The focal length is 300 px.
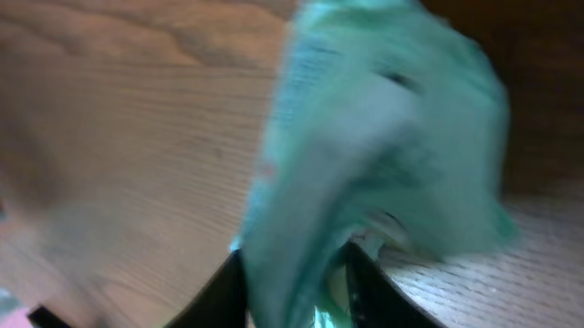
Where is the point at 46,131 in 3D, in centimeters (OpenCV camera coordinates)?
(-16.4, -2.1, 19.8)

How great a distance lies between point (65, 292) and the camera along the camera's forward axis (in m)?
0.350

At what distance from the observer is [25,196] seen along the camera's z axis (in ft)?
0.900

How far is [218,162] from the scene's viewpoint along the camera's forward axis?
13.0 centimetres

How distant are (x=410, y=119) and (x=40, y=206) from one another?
32.4 centimetres

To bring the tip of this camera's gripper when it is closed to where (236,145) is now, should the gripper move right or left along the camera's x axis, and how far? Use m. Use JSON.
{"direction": "left", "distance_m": 0.021}

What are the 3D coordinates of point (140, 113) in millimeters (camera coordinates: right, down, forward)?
(-72, -24, 142)

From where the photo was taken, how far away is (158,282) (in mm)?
213

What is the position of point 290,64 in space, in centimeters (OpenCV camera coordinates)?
(0.0, -3.1, 9.2)

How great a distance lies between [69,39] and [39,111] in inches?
3.03

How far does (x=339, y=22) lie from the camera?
0.251 ft

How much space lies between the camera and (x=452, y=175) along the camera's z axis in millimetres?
78

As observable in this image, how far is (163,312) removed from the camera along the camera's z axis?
23.2 cm

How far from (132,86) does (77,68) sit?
42 millimetres

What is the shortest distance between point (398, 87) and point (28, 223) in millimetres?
388

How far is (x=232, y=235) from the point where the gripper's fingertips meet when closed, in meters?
0.059

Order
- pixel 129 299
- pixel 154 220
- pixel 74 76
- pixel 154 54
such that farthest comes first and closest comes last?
pixel 129 299 → pixel 154 220 → pixel 74 76 → pixel 154 54

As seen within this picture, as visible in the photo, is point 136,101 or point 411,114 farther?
point 136,101

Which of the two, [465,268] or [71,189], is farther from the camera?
[71,189]

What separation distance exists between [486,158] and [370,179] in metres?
0.030

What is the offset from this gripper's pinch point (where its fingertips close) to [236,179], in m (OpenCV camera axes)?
(-0.023, -0.027, 0.034)

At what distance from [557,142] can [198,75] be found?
0.113 m

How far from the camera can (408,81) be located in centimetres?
7.0

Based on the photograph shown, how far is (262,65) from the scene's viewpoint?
3.94 inches

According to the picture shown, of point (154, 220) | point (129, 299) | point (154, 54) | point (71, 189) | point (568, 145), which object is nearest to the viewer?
point (568, 145)

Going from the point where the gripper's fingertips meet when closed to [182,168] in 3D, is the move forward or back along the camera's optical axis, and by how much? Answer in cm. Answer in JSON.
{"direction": "forward", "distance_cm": 4.9}
